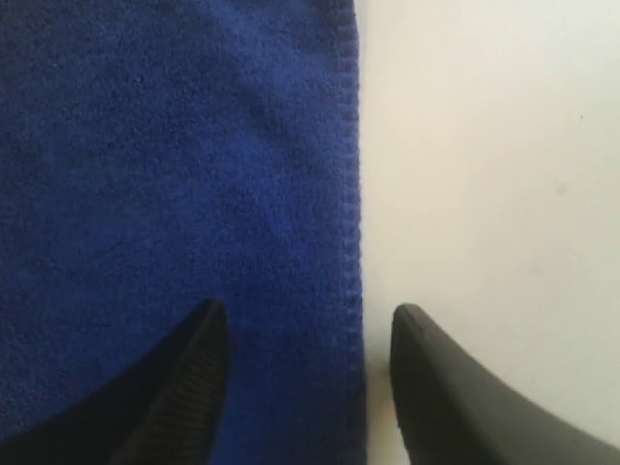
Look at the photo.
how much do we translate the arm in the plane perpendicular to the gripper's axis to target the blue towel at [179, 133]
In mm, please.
left by 36 mm, up by 45 mm

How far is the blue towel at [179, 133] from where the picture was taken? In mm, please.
138 mm

